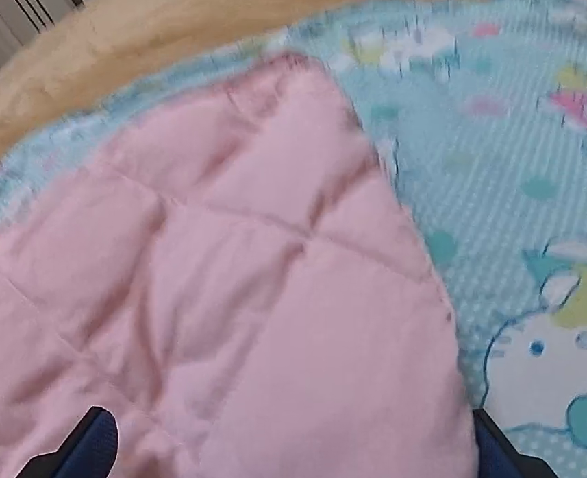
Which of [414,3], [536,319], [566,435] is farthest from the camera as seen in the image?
[414,3]

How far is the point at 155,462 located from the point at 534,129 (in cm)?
28.8

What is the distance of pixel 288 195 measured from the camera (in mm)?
145

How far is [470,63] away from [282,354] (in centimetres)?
30.7

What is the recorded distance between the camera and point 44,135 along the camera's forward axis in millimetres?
496

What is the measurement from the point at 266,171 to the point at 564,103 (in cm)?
24.3

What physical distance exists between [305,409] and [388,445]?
0.02 meters

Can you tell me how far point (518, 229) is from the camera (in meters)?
0.21

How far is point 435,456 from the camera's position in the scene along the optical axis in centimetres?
7.9

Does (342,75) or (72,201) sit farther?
(342,75)

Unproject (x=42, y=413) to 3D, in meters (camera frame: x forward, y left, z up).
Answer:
(0.117, 0.087, -0.057)

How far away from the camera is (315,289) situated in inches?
4.64

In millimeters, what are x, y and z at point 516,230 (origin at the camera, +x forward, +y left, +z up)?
(208, -121, 8)

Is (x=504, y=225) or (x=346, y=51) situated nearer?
(x=504, y=225)

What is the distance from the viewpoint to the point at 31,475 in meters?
0.07

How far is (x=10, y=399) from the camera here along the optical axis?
0.12 metres

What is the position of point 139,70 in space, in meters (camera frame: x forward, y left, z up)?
(0.520, 0.208, 0.238)

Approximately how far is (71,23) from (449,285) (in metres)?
1.48

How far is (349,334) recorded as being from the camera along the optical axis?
10.5cm

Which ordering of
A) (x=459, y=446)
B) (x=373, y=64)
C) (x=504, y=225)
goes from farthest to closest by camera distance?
1. (x=373, y=64)
2. (x=504, y=225)
3. (x=459, y=446)

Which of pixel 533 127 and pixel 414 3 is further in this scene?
pixel 414 3

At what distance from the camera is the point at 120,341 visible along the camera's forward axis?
135 millimetres

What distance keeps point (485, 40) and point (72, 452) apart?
408 millimetres
